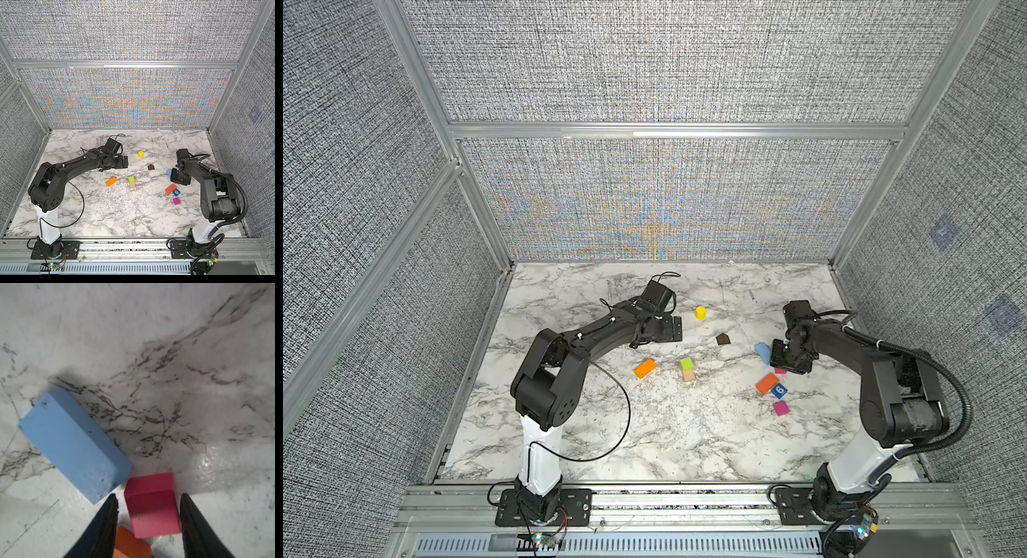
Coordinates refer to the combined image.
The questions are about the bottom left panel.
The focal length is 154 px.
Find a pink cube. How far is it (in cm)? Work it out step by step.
Location: (152, 509)
Opposite edges: (128, 509), (176, 502)
Size in pixels = sqrt((176 - 128)**2 + (509 - 502)**2) = 49 px
True size ~ 2.8 cm
Depth = focal length * true size / size in pixels = 154 * 2.8 / 49 = 8.8 cm
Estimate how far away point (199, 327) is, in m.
0.08
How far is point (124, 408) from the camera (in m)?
0.09
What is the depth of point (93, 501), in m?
0.09
